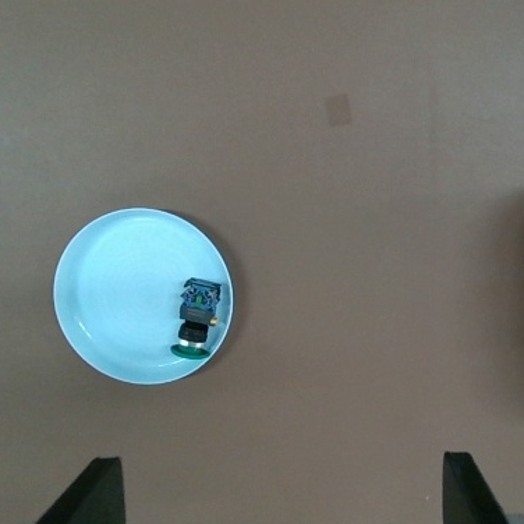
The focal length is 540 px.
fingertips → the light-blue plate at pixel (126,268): 0.45 m
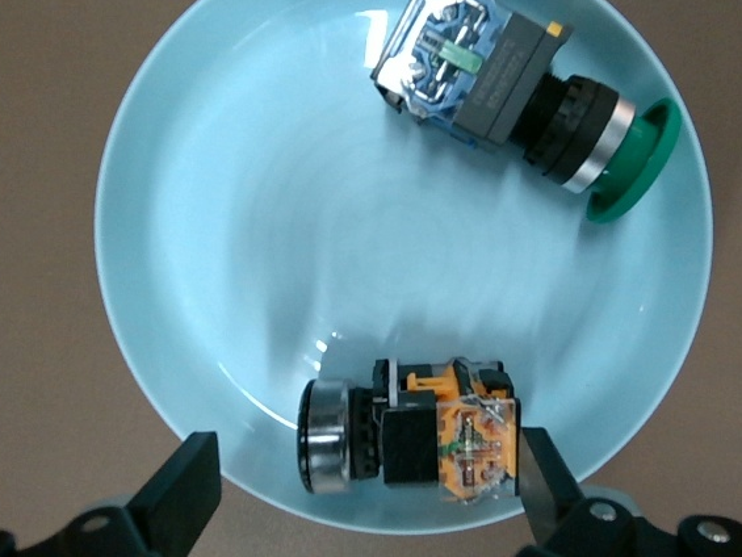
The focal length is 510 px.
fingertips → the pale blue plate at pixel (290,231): 0.07 m
